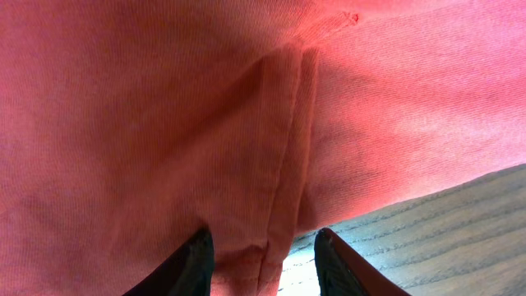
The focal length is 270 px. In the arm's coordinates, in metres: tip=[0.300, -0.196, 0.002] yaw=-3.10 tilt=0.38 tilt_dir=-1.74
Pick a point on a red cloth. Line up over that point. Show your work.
Red cloth: pixel (252, 118)
Where the gripper would land: (261, 236)
Gap right in the image ~ -0.003 m
Gap up in the image ~ 0.044 m
Image right, in the arm's axes = (cos(yaw), sin(yaw)) = (cos(-3.10), sin(-3.10)) = (-0.999, -0.042)
Image up, in the arm's axes = (-sin(yaw), cos(yaw)) = (0.042, -0.999)
Move = gap right * image right + gap up * image up = -0.003 * (-0.999, -0.042) + 0.044 * (0.042, -0.999) = (0.005, -0.044) m
Goal = tip + move = (0.300, -0.196) + (0.005, -0.044) = (0.305, -0.240) m
Length of the move = sqrt(0.005**2 + (-0.044)**2) = 0.044 m
Lined up before the move (within 0.02 m)? 0.044 >= 0.02, so no
